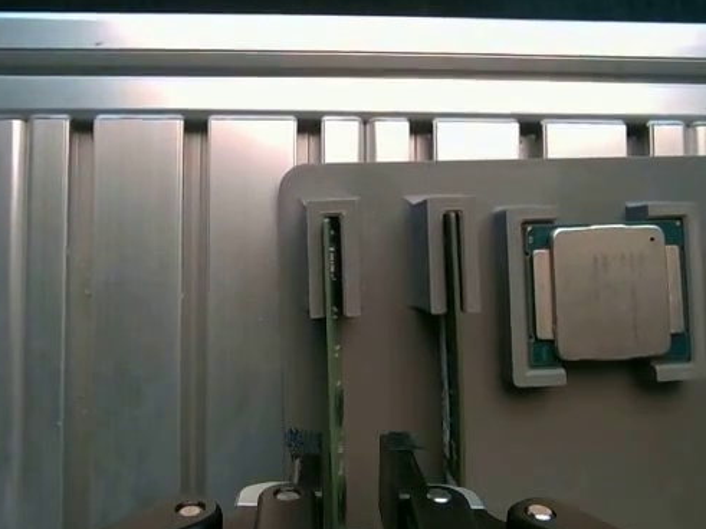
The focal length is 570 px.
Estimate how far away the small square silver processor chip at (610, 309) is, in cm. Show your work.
True size ≈ 4.3 cm
Edges: (607, 226), (613, 360)
Size in pixels = √((613 - 607)² + (360 - 226)²) = 134 px
Depth = focal length × true size / size in pixels = 570 × 4.3 / 134 = 18.3 cm
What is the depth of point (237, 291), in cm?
19.5
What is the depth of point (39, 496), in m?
0.191
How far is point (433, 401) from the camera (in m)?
0.189
